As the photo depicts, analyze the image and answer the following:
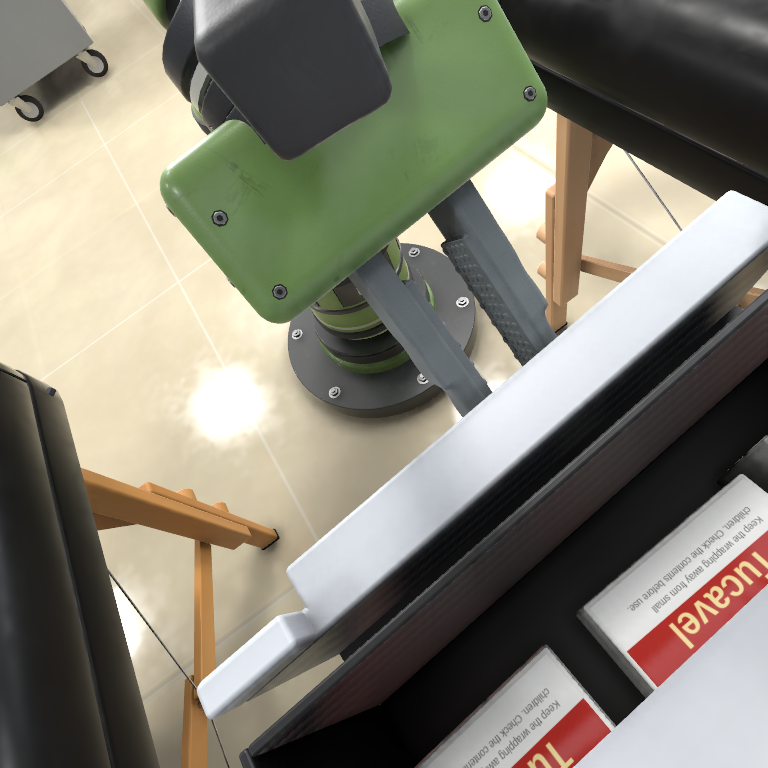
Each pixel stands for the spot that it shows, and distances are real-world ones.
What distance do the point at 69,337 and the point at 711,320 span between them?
157.4 cm

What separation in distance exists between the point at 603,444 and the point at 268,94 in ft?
0.364

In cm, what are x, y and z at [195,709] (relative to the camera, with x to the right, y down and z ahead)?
(-20.6, 35.6, 53.8)

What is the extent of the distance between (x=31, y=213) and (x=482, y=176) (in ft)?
5.277

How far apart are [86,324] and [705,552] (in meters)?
1.580

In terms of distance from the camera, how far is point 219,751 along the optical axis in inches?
31.99

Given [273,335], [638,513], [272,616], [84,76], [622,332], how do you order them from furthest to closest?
[84,76] → [273,335] → [272,616] → [638,513] → [622,332]

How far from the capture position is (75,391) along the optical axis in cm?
129.1

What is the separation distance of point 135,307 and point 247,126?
1.412 metres

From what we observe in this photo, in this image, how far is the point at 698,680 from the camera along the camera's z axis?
0.293 ft

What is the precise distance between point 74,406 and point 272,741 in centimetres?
138.1

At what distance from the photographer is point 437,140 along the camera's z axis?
14.1cm

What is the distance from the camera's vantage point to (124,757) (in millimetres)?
302

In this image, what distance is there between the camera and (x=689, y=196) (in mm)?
1021

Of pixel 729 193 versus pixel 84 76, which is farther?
pixel 84 76

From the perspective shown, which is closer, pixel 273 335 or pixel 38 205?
pixel 273 335

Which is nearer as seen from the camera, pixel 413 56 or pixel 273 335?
pixel 413 56

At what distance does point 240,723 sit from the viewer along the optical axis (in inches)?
32.37

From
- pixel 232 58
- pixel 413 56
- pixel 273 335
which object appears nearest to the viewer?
pixel 232 58

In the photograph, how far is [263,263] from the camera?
0.136 meters

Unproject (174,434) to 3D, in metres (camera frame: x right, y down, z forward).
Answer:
(-0.483, 0.116, 1.133)

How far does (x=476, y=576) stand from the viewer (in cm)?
14.3

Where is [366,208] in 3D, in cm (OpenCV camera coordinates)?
(-0.5, -5.0, 14.0)
